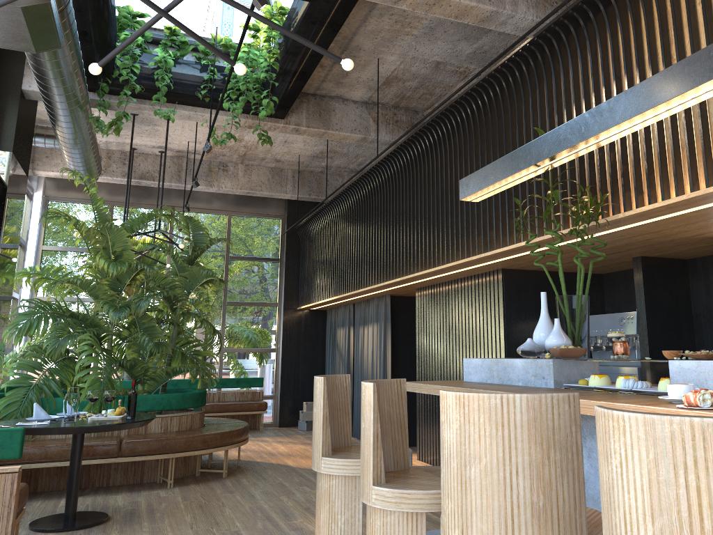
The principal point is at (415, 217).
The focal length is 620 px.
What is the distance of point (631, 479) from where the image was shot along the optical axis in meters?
1.23

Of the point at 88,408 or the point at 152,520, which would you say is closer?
the point at 152,520

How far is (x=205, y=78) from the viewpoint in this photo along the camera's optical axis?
684 cm

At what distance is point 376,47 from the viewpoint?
21.8 feet

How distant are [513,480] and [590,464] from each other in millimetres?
1388

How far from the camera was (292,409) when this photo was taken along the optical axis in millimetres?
10815

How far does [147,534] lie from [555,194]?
3.67 metres

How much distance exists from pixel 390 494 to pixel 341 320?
798 centimetres

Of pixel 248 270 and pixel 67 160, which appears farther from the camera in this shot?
pixel 248 270

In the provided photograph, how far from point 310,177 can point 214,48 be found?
26.8 ft

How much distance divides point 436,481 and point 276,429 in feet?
28.1

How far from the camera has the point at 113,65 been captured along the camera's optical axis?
20.5 feet

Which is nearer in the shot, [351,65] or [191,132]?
[351,65]

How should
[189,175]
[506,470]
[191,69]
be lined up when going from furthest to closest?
[189,175] → [191,69] → [506,470]

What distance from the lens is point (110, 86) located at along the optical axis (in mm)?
6613

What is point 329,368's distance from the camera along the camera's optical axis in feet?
35.2

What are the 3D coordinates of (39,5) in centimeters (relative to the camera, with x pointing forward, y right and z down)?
(387, -236, -133)

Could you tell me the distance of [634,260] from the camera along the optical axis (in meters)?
5.30

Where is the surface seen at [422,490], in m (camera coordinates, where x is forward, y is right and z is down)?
(2.40, 0.03, 1.06)

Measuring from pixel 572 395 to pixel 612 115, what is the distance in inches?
65.0

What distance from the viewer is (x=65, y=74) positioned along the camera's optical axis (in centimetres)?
516

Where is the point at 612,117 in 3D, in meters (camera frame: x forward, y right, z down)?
(3.03, 0.97, -0.49)

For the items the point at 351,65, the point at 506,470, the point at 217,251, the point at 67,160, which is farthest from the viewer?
the point at 217,251
